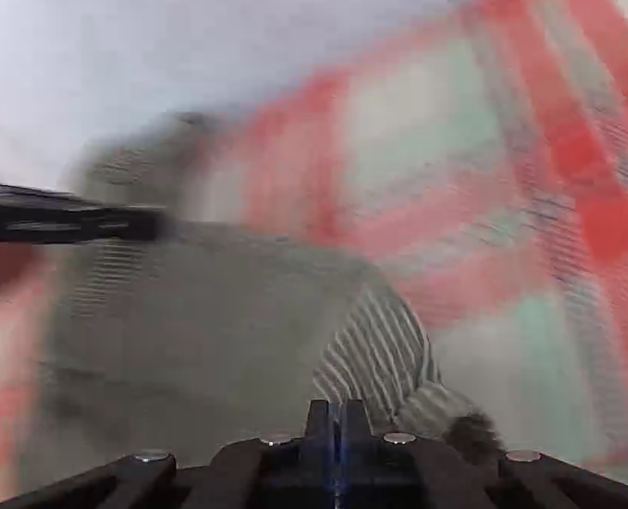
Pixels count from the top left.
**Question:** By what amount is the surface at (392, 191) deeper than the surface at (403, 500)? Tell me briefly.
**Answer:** The difference in camera distance, the surface at (392, 191) minus the surface at (403, 500), is 0.272 m.

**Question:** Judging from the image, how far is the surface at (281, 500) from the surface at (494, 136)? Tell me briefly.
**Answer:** The estimated distance from the surface at (494, 136) to the surface at (281, 500) is 0.292 m.

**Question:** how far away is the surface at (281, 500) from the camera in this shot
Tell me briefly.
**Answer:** The depth of the surface at (281, 500) is 0.086 m.

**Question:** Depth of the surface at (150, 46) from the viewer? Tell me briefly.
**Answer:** The surface at (150, 46) is at a depth of 0.500 m.

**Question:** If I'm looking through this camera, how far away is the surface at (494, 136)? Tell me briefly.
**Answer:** From the lens, the surface at (494, 136) is about 0.331 m away.

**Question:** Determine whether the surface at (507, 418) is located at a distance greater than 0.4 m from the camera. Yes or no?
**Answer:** No

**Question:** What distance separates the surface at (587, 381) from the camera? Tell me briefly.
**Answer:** The depth of the surface at (587, 381) is 0.226 m.

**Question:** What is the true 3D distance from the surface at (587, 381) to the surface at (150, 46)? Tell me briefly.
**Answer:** The estimated distance from the surface at (150, 46) to the surface at (587, 381) is 0.459 m.

